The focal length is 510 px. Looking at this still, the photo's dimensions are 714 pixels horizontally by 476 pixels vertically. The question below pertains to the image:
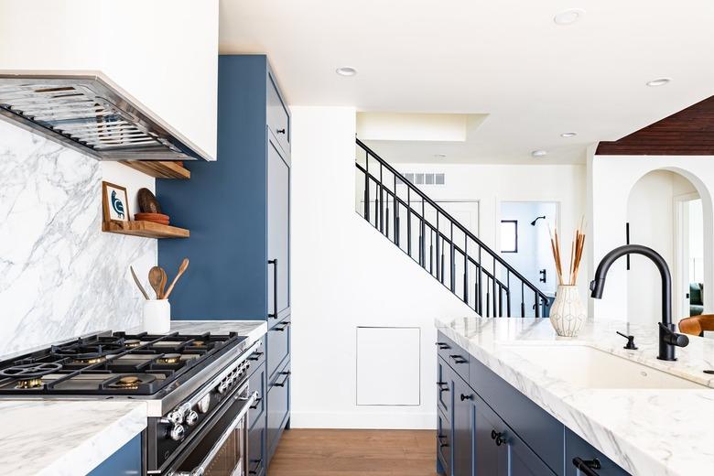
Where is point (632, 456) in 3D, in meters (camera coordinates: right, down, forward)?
(0.44, 0.35, 0.82)

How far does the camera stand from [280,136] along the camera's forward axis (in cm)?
359

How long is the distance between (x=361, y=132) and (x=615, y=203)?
2721 millimetres

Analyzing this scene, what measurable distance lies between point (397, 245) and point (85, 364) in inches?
115

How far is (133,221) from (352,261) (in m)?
2.07

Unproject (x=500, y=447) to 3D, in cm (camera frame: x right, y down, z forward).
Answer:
(48, 71, 173)

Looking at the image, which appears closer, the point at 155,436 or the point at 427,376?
the point at 155,436

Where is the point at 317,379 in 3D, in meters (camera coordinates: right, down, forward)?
(-0.32, 1.13, 4.09)

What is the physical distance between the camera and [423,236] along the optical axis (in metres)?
4.37

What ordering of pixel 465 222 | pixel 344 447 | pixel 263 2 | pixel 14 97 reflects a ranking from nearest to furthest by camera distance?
pixel 14 97 < pixel 263 2 < pixel 344 447 < pixel 465 222

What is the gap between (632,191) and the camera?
6.56 m

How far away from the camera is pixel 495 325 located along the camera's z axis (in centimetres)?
266

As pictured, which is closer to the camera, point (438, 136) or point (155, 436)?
point (155, 436)

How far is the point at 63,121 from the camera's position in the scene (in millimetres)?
1726

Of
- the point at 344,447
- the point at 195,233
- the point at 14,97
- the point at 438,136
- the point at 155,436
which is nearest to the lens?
the point at 155,436

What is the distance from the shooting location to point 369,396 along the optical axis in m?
4.12

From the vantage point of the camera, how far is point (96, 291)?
7.38 ft

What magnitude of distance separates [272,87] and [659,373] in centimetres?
265

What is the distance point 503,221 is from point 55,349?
24.7 feet

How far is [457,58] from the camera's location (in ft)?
10.2

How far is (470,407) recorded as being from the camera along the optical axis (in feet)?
7.16

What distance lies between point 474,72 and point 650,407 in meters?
2.70

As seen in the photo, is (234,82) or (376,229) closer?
(234,82)
